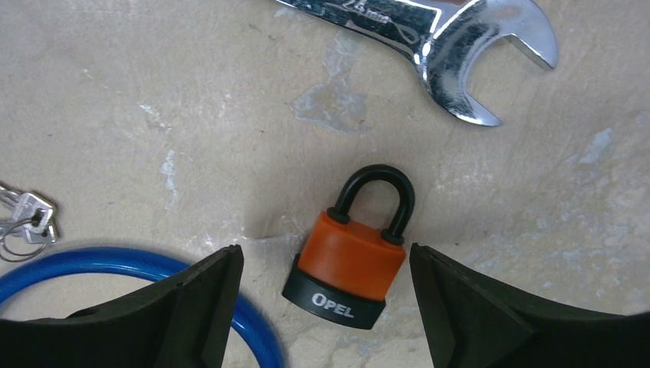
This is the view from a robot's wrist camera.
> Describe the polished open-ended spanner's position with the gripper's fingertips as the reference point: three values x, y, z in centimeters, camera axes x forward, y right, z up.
[-2.7, 4.2, 8.4]
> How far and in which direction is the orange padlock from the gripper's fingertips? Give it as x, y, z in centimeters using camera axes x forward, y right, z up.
[-0.8, 0.9, -0.4]
